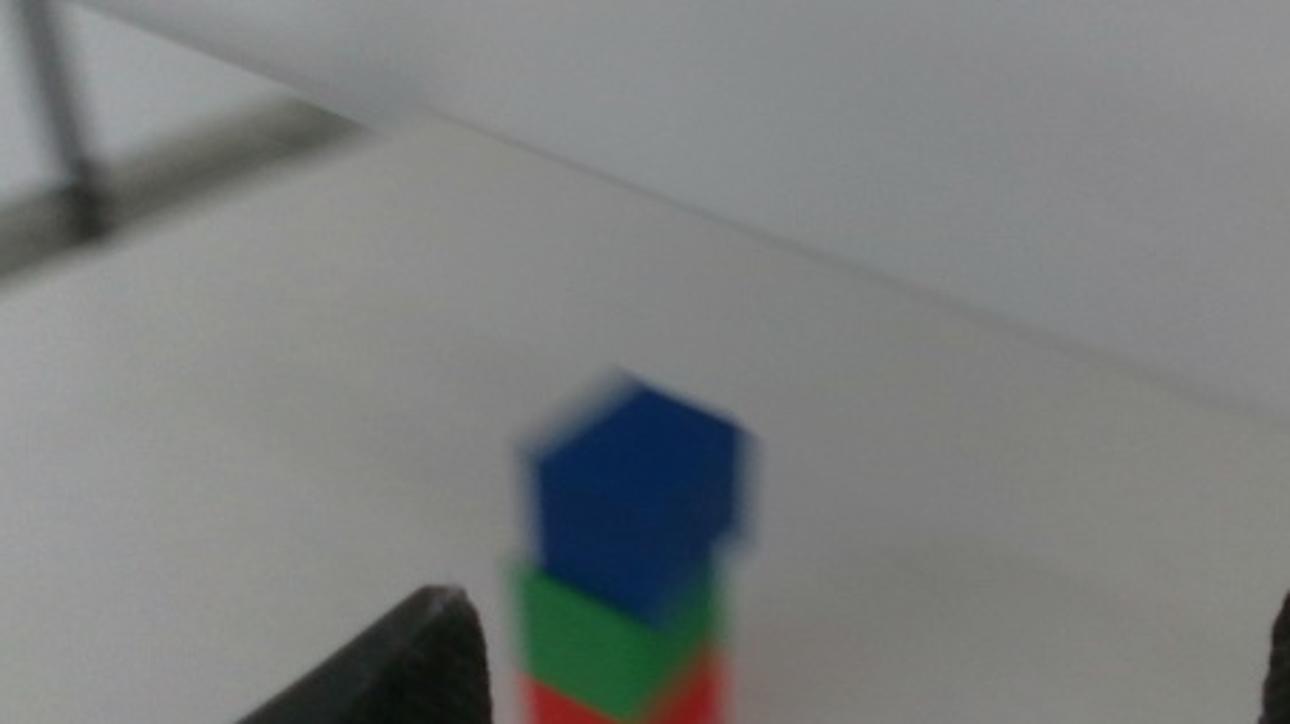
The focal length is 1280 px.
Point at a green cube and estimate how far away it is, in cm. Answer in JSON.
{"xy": [609, 660], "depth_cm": 41.1}
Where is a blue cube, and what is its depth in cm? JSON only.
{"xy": [635, 475], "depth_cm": 38.3}
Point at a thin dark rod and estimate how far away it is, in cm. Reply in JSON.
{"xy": [86, 177], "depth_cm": 82.6}
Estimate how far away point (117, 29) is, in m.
1.046
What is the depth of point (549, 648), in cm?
42.7
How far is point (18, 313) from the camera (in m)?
0.703
